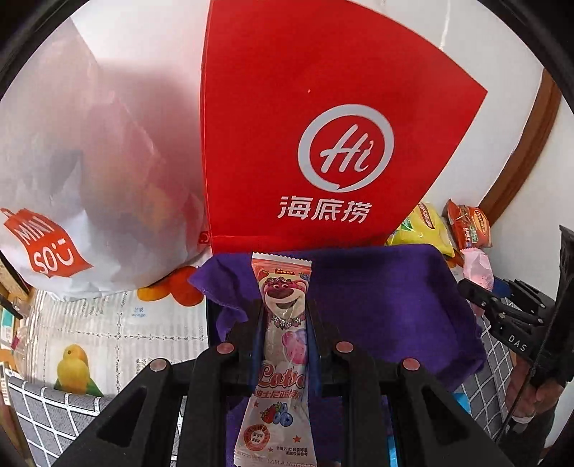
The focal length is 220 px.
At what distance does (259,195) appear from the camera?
18.3cm

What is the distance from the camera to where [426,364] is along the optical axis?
20.1 cm

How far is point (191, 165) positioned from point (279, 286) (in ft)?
0.629

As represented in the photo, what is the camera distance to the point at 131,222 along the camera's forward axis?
0.143m

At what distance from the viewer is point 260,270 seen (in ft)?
0.422

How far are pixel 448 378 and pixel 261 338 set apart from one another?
0.886ft

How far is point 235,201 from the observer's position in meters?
0.184

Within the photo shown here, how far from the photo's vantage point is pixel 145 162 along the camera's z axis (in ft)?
0.490

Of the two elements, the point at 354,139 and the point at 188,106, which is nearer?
the point at 354,139

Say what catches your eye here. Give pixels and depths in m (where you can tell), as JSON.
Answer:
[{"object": "long Lotso bear snack packet", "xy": [282, 359], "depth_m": 0.089}, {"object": "red Hi paper bag", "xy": [323, 144], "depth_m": 0.151}, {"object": "purple cloth", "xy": [377, 298], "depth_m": 0.254}, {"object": "white Miniso plastic bag", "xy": [83, 172]}]

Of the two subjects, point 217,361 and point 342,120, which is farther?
point 342,120

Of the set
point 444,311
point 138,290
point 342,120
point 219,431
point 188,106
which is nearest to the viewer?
point 219,431

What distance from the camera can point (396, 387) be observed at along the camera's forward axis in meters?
0.060

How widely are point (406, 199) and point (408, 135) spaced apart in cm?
8.1

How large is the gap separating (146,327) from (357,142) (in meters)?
0.260

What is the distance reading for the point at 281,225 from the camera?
0.712 ft

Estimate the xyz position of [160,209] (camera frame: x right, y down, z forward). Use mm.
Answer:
(-108, -35, 173)

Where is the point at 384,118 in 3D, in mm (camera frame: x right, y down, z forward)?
(78, -100, 134)
